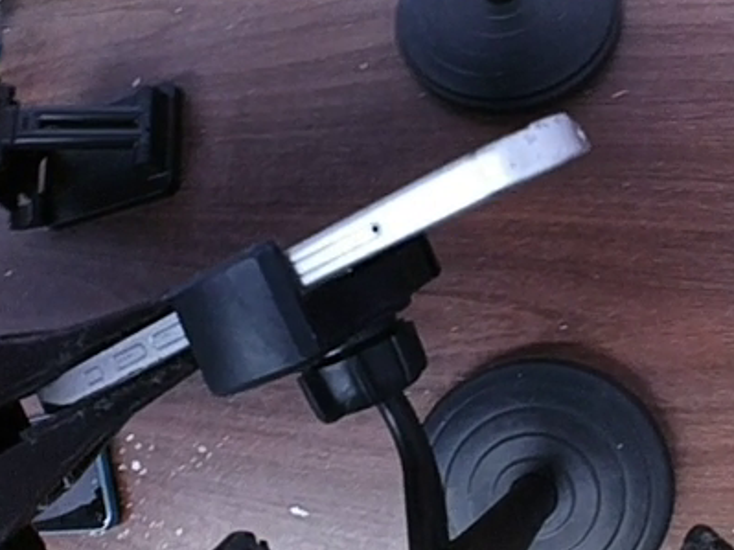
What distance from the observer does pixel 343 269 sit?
0.344 feet

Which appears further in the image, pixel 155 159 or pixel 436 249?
pixel 155 159

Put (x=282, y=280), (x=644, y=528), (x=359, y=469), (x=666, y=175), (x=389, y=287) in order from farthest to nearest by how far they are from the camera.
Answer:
(x=359, y=469)
(x=666, y=175)
(x=644, y=528)
(x=389, y=287)
(x=282, y=280)

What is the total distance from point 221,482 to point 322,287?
0.752 feet

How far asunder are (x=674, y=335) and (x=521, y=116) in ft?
0.394

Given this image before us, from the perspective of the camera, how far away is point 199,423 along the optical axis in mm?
312

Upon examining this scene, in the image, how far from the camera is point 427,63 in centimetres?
27.8

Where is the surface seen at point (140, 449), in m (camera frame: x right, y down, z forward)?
(-0.127, 0.097, 0.325)

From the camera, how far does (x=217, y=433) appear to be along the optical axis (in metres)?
0.307

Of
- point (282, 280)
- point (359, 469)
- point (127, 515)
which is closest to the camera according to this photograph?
point (282, 280)

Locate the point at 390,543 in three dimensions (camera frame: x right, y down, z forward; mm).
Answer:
(8, 122, 266)

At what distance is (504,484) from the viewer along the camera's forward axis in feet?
0.775

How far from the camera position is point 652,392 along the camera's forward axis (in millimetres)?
235

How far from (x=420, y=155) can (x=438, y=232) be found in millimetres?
39

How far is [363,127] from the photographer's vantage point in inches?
11.91

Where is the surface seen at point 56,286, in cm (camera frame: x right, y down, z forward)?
(-20.0, 0.9, 36.8)

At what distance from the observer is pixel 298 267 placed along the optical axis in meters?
0.105

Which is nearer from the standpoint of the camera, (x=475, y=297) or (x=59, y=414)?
(x=59, y=414)

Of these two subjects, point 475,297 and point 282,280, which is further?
point 475,297

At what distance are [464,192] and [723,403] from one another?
7.63 inches

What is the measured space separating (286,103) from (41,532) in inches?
12.04

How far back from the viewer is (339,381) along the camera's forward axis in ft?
0.421

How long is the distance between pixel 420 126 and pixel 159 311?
179 mm
